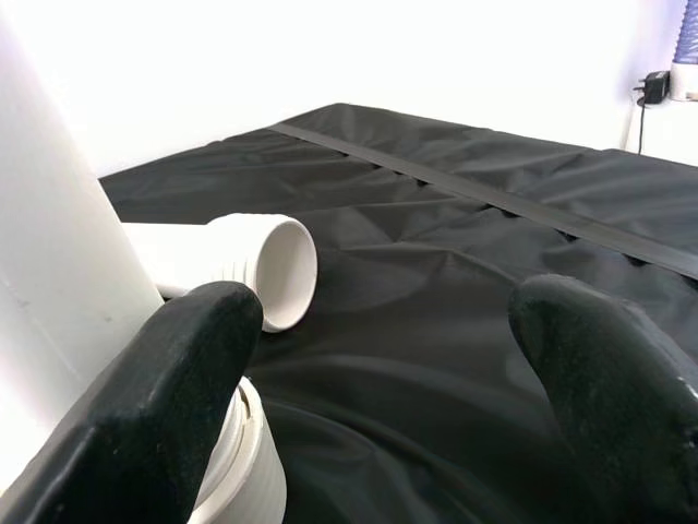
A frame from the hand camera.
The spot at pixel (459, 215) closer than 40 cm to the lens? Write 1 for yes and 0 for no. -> 1
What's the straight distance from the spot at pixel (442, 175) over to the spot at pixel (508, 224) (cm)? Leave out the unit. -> 8.0
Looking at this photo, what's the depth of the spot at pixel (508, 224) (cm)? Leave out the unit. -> 23.4
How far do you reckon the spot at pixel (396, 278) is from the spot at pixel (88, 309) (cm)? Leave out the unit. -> 14.4
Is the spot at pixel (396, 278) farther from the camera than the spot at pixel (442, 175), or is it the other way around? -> spot at pixel (442, 175)
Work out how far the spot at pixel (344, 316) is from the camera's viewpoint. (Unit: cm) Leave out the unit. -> 19.0
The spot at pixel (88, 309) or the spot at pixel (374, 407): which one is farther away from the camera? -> spot at pixel (374, 407)
